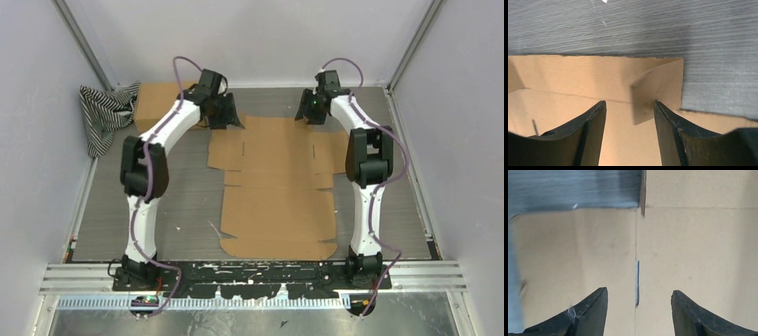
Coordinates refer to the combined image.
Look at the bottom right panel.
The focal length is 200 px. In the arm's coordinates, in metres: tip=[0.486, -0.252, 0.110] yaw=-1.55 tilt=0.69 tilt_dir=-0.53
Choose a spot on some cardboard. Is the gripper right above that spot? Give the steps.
Cardboard: pixel (707, 245)
Spot straight below the gripper: (607, 261)
Gap right in the picture ≈ 0.135 m
Gap up in the picture ≈ 0.008 m
Picture right, in the arm's axes = (cos(yaw), sin(yaw)) = (cos(-1.55), sin(-1.55)) = (0.021, -1.000)
Picture up, in the arm's axes = (-sin(yaw), cos(yaw)) = (1.000, 0.021)
Move = gap right · picture right + gap up · picture up = 0.135 · (0.021, -1.000) + 0.008 · (1.000, 0.021) = (0.011, -0.135) m
Target = tip + move = (0.486, -0.252) + (0.011, -0.135) = (0.497, -0.387) m
Length of the move = √(0.011² + (-0.135)²) = 0.135 m
Lined up (within 0.02 m)? 0.135 ≥ 0.02, so no
